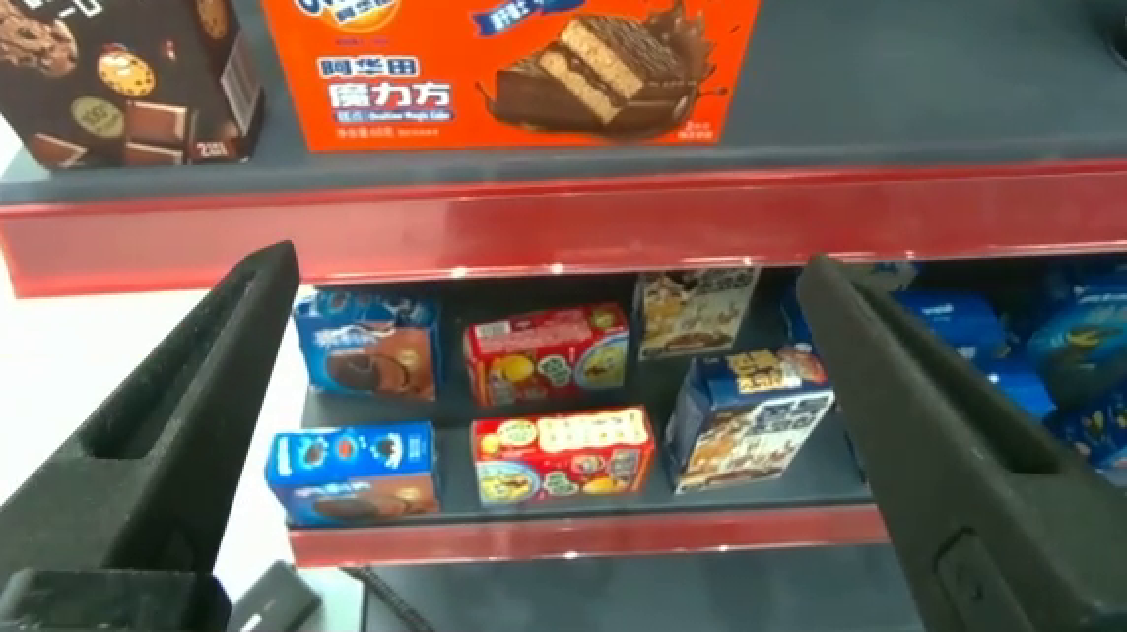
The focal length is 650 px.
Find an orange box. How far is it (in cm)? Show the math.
Location: (564, 44)
Opposite edges: (278, 48), (745, 48)
Apparent span = 745 - 278 = 467 px
True span ≈ 17.1 cm
Depth = focal length · true span / apparent span = 650 · 17.1 / 467 = 23.8 cm
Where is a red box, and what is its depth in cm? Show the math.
Location: (582, 453)
Opposite edges: (476, 464), (653, 448)
Apparent span = √((653 - 476)² + (464 - 448)²) = 178 px
True span ≈ 15.0 cm
Depth = focal length · true span / apparent span = 650 · 15.0 / 178 = 54.8 cm
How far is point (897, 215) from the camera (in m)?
0.27
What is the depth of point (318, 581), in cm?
101.0
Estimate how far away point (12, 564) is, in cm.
6.6
